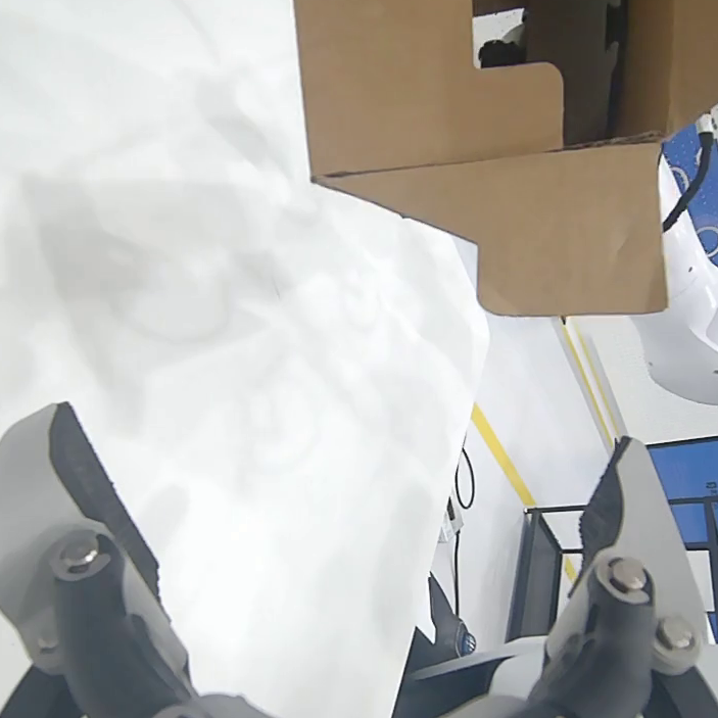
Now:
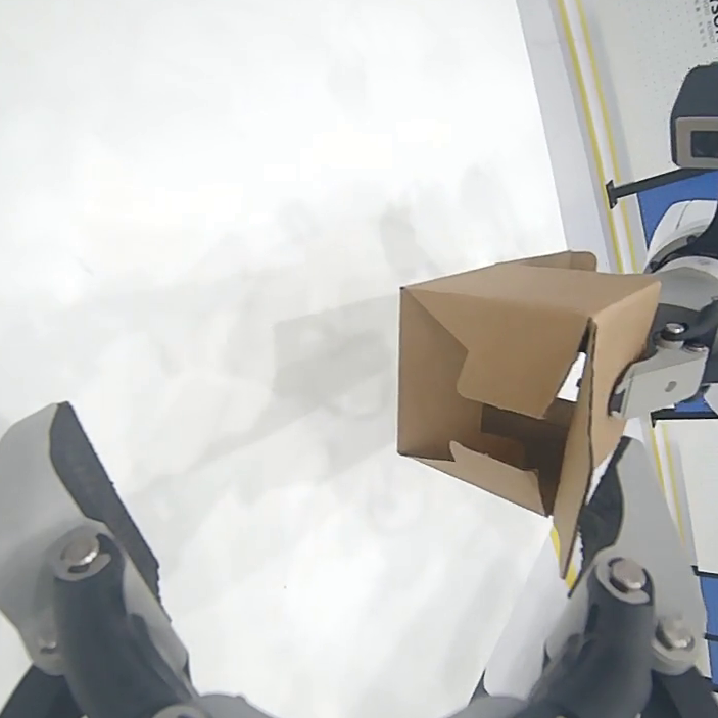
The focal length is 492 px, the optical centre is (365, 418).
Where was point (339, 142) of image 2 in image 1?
[70, 41]
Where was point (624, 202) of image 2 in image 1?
hidden
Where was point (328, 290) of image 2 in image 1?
[99, 223]
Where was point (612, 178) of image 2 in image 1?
hidden
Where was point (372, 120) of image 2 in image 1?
[113, 11]
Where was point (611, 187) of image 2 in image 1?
hidden
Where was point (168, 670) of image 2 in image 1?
on the gripper
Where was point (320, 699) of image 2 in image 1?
hidden
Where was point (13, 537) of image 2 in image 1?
on the gripper
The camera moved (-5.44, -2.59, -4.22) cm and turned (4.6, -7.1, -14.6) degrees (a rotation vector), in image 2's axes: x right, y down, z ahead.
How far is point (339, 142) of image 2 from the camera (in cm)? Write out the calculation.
Match in image 1: (70, 41)
Lens distortion: too large to triangulate
Depth ≈ 31.7 cm
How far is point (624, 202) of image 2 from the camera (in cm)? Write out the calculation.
Match in image 1: hidden, so can't triangulate
Depth ≈ 263.8 cm
